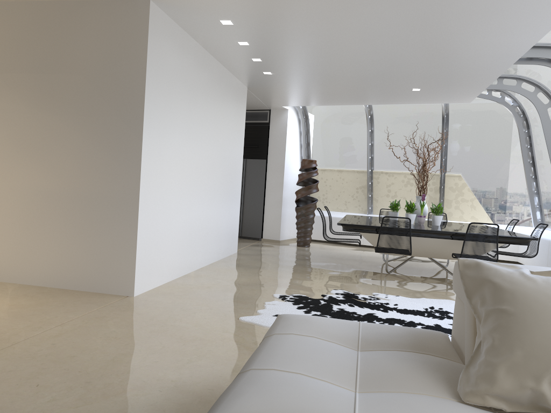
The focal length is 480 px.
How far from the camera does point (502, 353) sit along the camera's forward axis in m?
1.57

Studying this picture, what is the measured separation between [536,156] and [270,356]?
896cm

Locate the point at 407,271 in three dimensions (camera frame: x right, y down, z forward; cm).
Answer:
(207, 102, 752)

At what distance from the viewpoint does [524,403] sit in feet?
5.05

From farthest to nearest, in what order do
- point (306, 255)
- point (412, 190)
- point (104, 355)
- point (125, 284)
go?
point (412, 190) → point (306, 255) → point (125, 284) → point (104, 355)

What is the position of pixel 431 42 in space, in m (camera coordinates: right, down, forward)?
(1.74, -1.84, 5.34)

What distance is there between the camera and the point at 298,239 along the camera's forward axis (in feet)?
32.6

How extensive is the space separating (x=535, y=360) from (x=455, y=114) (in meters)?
8.93

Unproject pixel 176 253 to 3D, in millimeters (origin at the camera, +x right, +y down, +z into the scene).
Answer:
(-1185, 556, 5696)

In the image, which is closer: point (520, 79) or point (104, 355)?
point (104, 355)

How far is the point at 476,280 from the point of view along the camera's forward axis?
1799 mm

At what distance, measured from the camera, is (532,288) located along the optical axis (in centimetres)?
164

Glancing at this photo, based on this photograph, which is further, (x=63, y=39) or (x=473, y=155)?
(x=473, y=155)

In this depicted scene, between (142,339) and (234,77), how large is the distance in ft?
16.8

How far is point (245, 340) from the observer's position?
11.8 ft

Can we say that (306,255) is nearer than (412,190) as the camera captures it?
Yes

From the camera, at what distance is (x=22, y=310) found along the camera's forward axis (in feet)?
13.1

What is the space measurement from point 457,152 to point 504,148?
2.94 feet

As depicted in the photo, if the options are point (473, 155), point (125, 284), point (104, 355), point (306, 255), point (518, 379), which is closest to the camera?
point (518, 379)

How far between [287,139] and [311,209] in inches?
66.5

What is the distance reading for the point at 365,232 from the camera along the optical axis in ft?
20.7

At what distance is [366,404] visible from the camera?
4.98 ft

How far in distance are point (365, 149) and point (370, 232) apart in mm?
4756
